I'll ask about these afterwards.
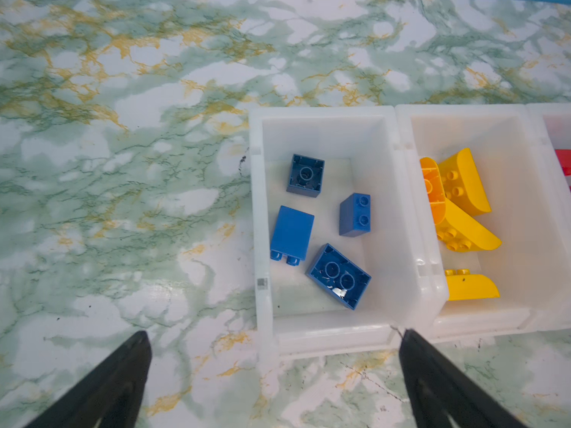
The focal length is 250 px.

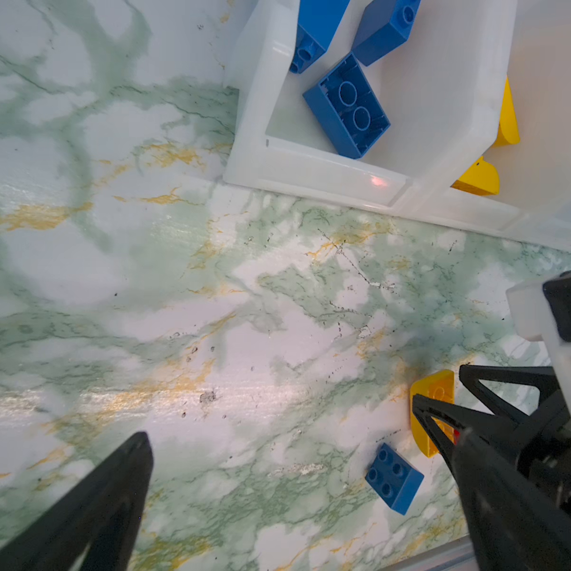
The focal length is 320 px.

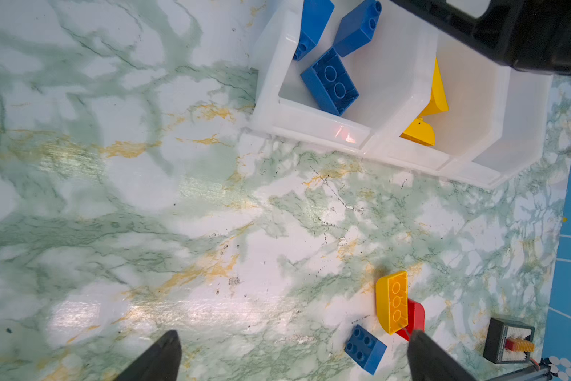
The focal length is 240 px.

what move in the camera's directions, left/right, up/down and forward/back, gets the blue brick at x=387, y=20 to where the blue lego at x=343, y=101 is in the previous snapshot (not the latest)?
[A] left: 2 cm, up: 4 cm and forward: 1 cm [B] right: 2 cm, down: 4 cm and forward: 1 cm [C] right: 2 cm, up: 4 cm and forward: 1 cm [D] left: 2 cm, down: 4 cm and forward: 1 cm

D

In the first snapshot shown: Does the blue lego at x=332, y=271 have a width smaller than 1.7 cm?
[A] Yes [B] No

B

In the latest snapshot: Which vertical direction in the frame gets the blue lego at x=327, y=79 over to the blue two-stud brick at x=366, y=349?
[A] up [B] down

B

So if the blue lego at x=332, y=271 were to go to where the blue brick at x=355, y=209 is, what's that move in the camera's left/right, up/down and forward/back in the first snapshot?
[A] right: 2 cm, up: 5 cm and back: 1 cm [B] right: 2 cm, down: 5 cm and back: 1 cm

A

